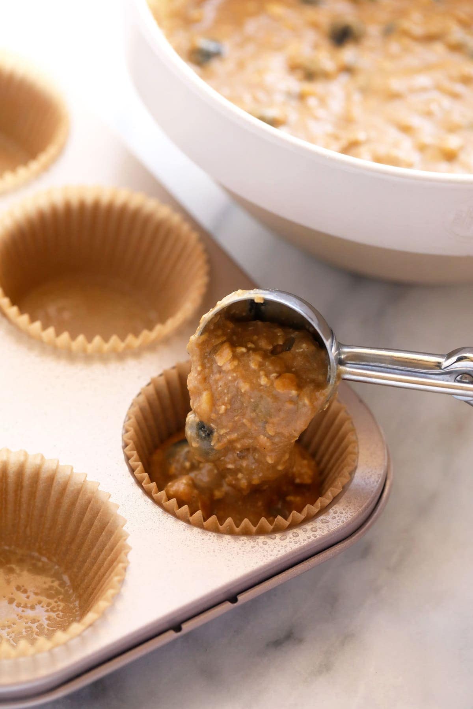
From this vantage point, how far off is pixel <139, 56>?
Answer: 0.365 meters
What distance is the brown paper muffin liner at <170, 419> from the camera at?
Answer: 0.380 meters
Pixel <415, 560> is how far from the camera?
Answer: 0.373 meters
Could you estimate how far pixel <277, 16> is from the camera?
Answer: 0.414 meters
